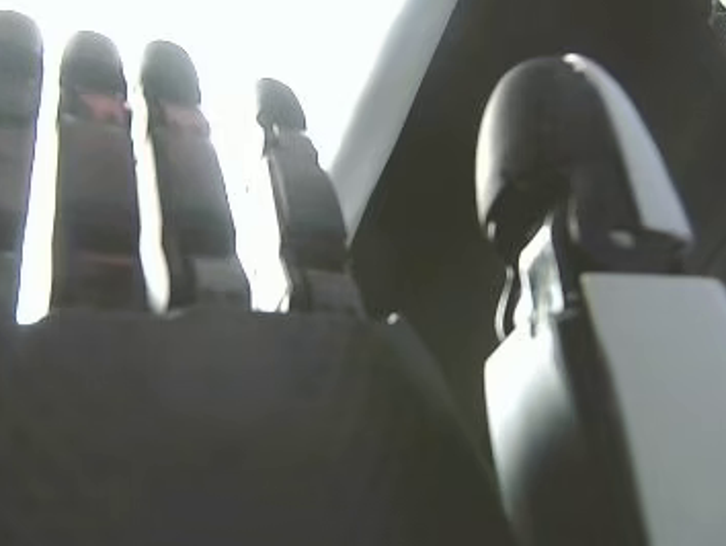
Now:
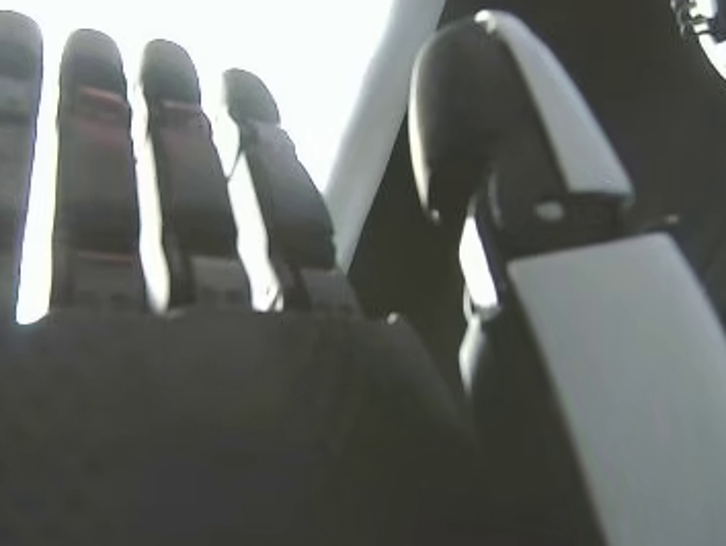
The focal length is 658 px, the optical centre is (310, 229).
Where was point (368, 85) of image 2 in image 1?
[386, 49]
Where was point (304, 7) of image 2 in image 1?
out of view
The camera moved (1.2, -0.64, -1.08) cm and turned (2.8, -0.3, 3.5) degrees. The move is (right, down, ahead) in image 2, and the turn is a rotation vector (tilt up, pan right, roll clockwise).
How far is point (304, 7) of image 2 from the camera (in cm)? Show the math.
Same point in image 1: out of view, so can't triangulate
Depth by eye ≈ 66.8 cm
